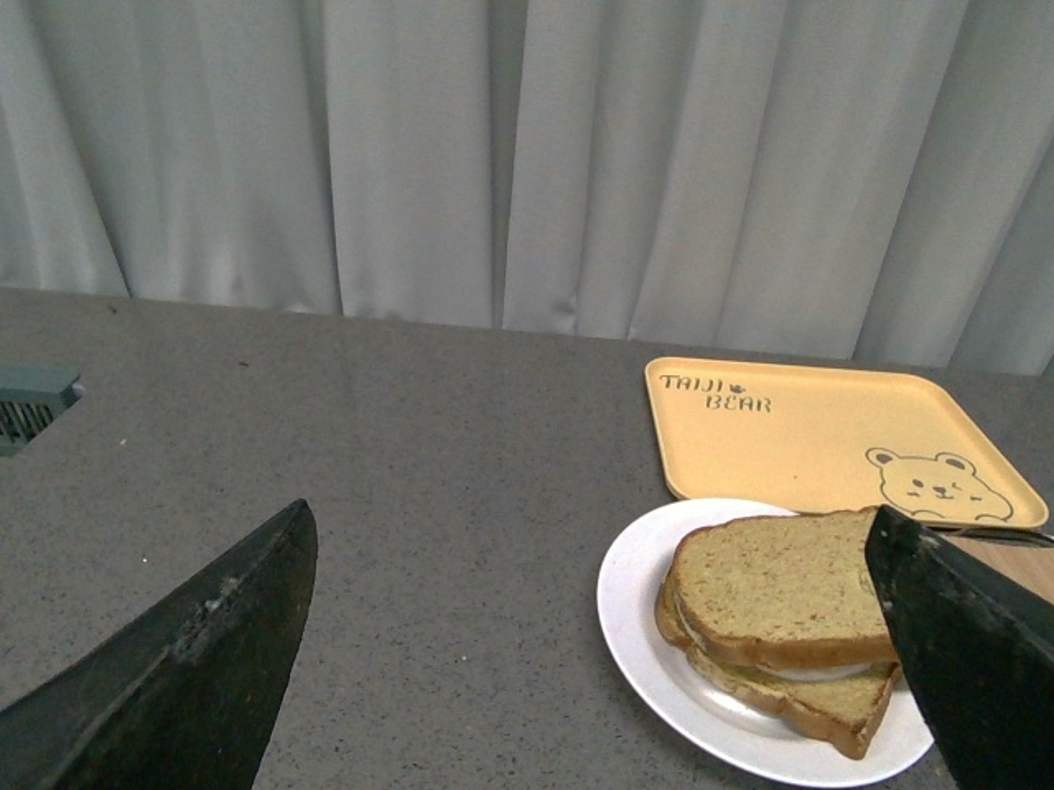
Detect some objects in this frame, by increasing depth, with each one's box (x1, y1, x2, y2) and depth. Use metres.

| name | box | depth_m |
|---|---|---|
| bread sandwich | [655, 509, 901, 759] | 0.350 |
| white plate | [598, 499, 932, 788] | 0.428 |
| yellow bear tray | [646, 357, 1049, 528] | 0.612 |
| gray curtain | [0, 0, 1054, 374] | 0.629 |

